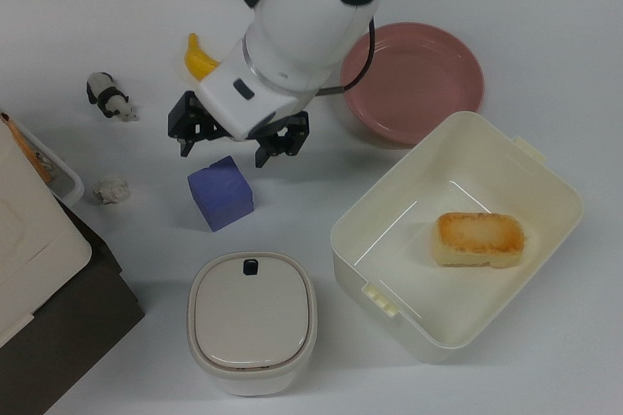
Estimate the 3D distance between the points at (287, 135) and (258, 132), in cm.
10.3
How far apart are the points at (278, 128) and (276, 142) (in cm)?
8.9
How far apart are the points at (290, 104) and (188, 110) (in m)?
0.130
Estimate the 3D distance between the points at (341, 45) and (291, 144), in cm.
22.8
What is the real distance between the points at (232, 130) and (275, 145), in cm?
17.1
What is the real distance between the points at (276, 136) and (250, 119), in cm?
18.5
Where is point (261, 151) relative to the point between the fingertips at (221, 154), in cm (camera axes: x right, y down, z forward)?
4.6, -0.4, 0.4
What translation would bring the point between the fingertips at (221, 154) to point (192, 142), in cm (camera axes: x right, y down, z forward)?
-2.6, -1.0, -5.5
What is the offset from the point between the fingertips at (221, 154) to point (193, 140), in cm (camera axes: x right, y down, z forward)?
-2.3, -1.2, -6.0
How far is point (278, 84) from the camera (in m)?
0.630
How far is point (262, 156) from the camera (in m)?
0.829
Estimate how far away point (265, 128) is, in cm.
70.7
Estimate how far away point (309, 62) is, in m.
0.594
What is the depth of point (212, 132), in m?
0.751
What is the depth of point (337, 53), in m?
0.590
